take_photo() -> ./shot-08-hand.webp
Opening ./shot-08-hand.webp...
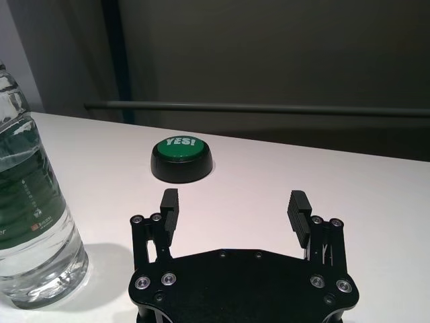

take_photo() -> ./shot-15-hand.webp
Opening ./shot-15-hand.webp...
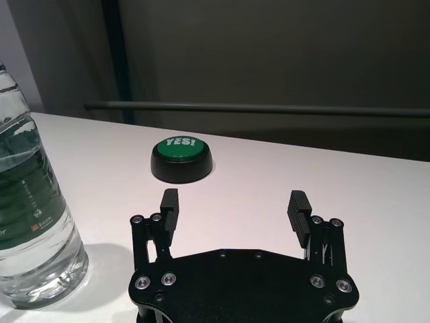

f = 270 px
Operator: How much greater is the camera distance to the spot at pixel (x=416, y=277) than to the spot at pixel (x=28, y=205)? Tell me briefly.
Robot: About 56 millimetres.
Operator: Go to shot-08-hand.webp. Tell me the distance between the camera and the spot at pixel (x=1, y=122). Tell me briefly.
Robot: Maybe 147 millimetres.
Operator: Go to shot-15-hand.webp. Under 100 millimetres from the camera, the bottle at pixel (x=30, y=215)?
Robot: no
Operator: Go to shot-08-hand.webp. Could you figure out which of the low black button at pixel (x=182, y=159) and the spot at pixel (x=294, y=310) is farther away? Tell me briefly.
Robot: The low black button at pixel (x=182, y=159).
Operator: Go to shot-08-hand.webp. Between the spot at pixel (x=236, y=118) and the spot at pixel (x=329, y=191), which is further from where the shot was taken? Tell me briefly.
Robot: The spot at pixel (x=236, y=118), it's more distant.
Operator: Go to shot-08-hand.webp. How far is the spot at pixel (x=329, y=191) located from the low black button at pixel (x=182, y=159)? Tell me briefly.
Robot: I'd say 194 millimetres.
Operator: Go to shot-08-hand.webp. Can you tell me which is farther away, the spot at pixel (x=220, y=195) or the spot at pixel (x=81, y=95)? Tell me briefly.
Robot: The spot at pixel (x=81, y=95) is deeper.
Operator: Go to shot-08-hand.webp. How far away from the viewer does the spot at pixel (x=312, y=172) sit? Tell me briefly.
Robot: Around 381 millimetres.
